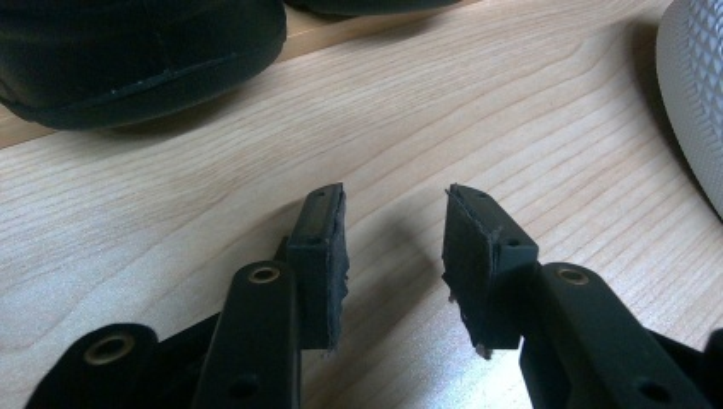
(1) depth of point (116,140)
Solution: 113 mm.
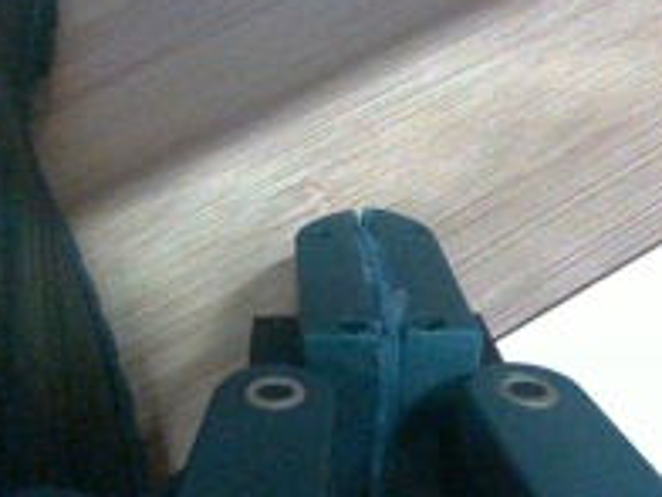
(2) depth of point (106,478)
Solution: 85 mm.
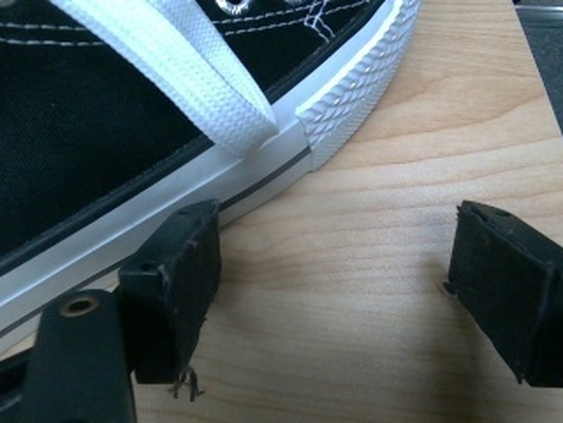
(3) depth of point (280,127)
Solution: 97 mm.
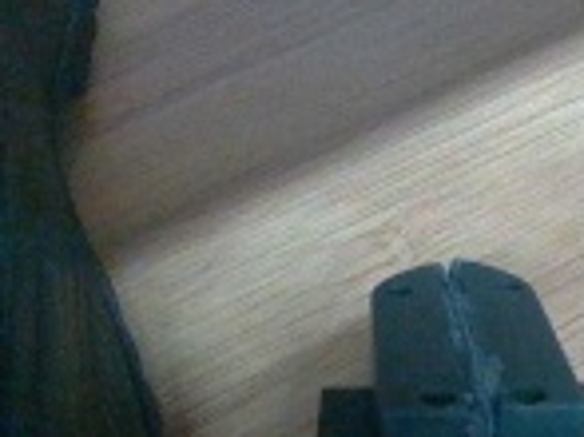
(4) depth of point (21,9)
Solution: 138 mm.
